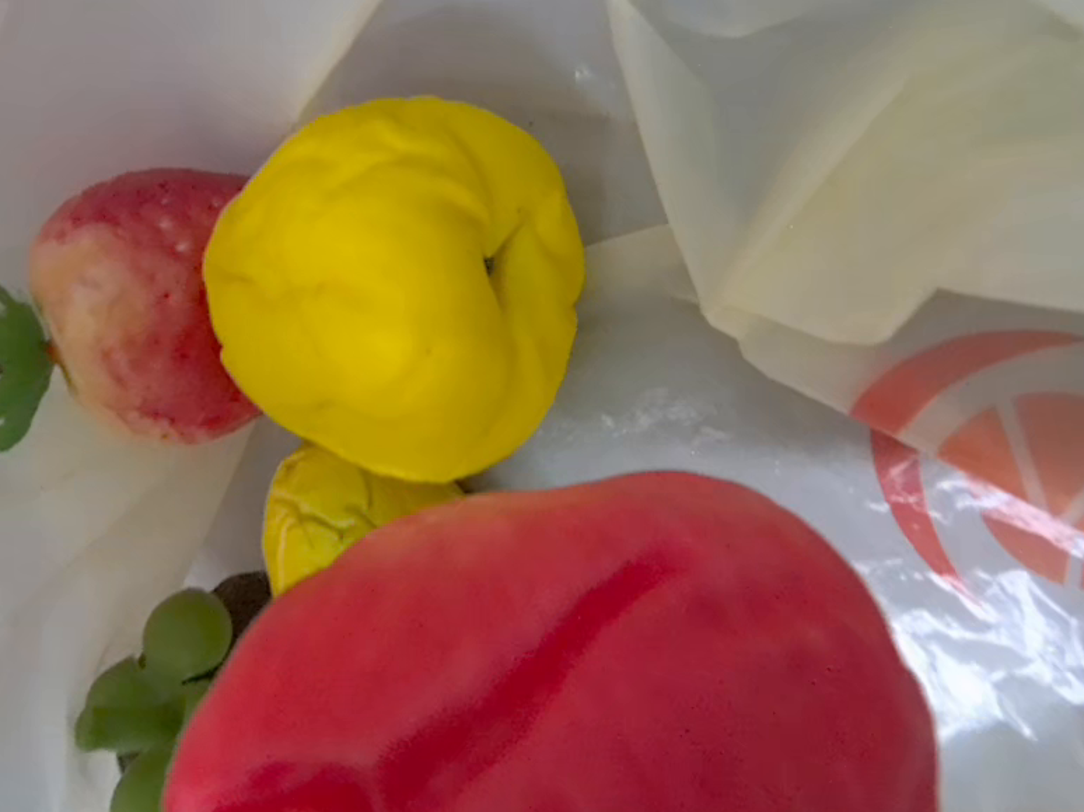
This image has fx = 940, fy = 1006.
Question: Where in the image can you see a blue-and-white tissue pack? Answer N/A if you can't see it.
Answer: N/A

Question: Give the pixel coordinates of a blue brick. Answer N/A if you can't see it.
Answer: N/A

Question: Locate the strawberry and estimate the distance from the camera (millimetres). Answer N/A if you can't see it.
Answer: (137, 324), 198 mm

Question: Do you have the yellow fruit in sight? True or false?
Answer: True

